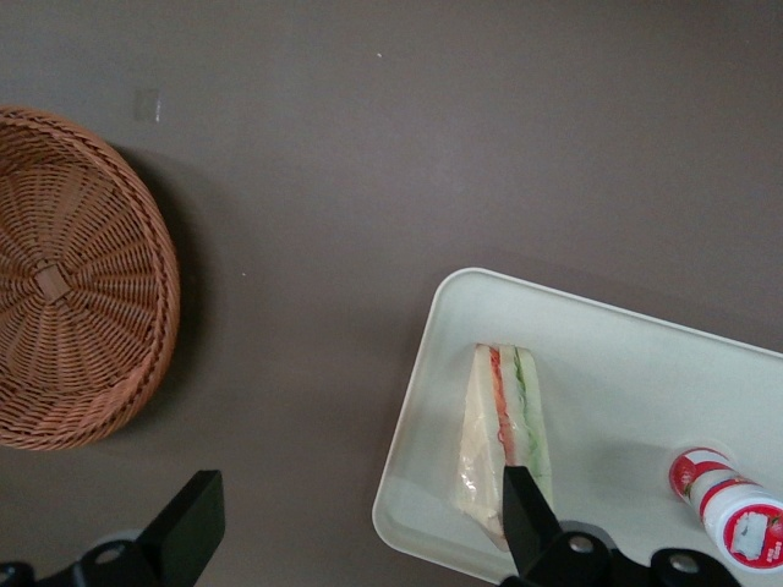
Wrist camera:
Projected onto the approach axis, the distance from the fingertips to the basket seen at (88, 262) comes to 28.7 centimetres.
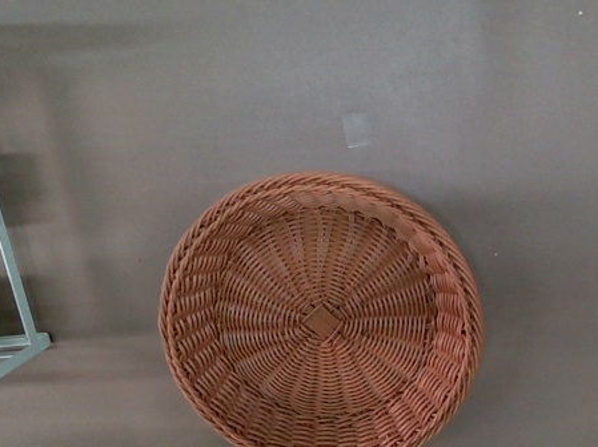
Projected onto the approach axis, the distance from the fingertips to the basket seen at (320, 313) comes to 35.2 centimetres.
